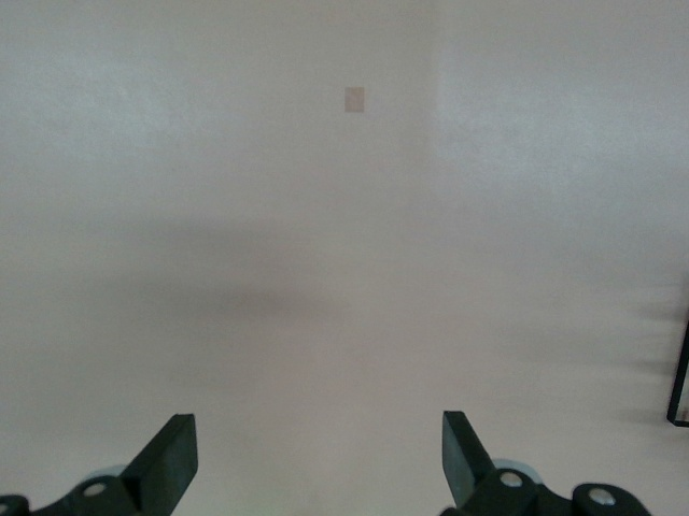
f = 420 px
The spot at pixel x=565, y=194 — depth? 0.524 meters
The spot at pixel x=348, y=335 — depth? 0.578 meters
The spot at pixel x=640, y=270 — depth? 0.538 meters
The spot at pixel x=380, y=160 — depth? 0.527 meters
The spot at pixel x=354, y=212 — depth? 0.543 meters
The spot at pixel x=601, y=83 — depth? 0.495 meters
